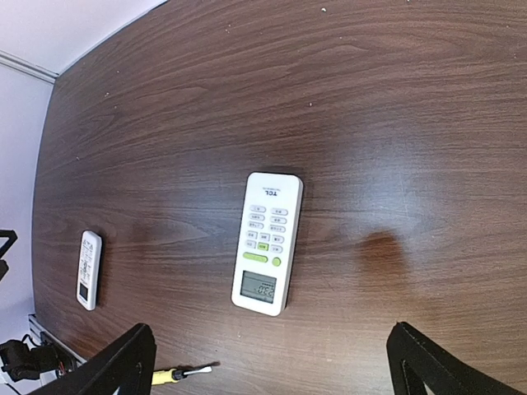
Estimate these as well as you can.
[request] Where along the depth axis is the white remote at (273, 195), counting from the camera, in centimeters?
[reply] 26.9 cm
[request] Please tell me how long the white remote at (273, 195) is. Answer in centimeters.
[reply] 13.8 cm
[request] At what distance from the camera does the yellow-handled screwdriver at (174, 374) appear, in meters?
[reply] 0.296 m
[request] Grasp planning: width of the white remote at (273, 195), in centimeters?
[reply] 5.7 cm
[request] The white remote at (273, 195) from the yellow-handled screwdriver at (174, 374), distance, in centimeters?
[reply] 26.5 cm
